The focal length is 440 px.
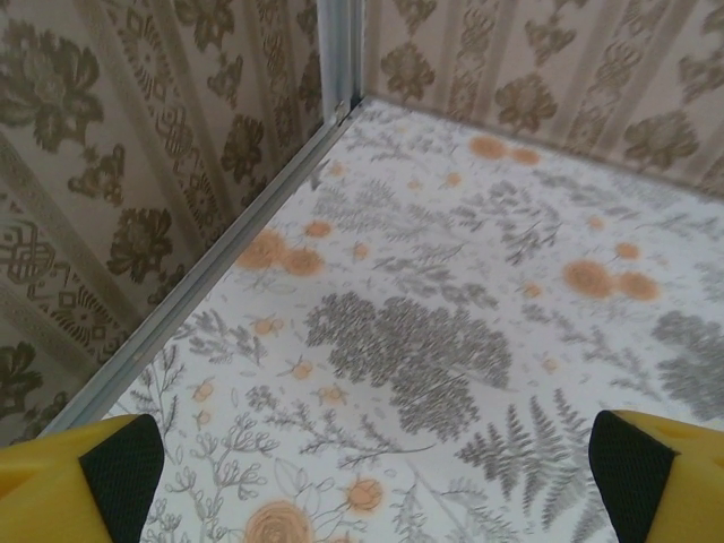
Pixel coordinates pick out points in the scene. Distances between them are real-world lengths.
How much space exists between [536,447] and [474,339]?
3.33 inches

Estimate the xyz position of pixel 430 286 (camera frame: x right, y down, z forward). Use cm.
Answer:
(5.3, 1.2, 36.4)

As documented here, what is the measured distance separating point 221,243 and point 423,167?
21.3 centimetres

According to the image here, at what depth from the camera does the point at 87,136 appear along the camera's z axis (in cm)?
28.3

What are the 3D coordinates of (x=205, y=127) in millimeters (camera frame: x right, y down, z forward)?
(-139, -126, 380)

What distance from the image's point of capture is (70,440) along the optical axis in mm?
78

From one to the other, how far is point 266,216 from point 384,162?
5.34 inches

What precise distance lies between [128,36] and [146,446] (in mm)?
293

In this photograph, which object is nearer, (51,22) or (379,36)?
(51,22)

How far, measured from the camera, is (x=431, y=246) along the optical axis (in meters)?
0.389

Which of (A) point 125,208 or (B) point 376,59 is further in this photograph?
(B) point 376,59

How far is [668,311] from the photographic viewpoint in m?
0.353

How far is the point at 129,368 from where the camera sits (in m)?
0.326

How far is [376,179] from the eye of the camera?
441mm

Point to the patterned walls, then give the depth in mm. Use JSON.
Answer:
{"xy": [136, 169], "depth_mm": 328}

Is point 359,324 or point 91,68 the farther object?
point 359,324

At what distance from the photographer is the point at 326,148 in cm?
47.3

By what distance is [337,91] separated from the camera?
1.762ft
